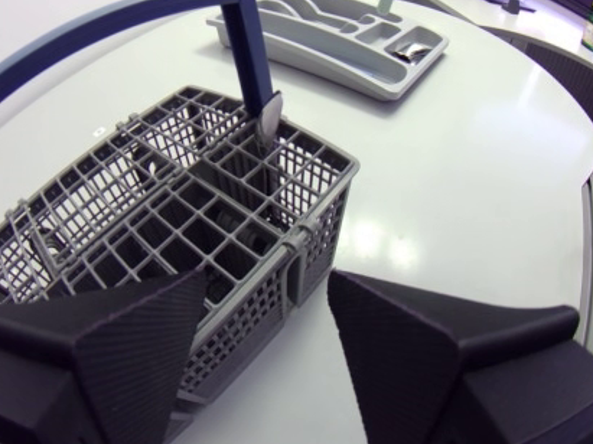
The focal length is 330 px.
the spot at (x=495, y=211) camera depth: 31 centimetres
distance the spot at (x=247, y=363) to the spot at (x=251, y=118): 17 centimetres
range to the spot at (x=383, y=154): 35 centimetres
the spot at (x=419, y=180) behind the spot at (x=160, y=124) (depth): 13 centimetres
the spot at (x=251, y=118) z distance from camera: 19 centimetres
